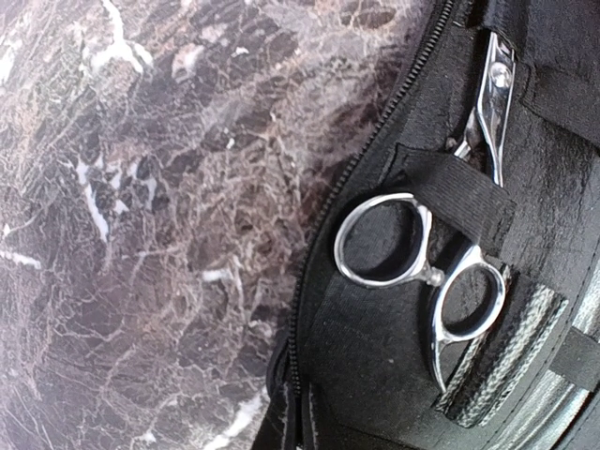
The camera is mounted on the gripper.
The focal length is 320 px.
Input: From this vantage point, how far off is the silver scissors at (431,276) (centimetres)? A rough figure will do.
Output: That's 9cm.
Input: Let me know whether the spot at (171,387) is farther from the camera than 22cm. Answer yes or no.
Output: no
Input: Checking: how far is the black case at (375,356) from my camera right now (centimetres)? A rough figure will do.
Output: Its depth is about 10cm.
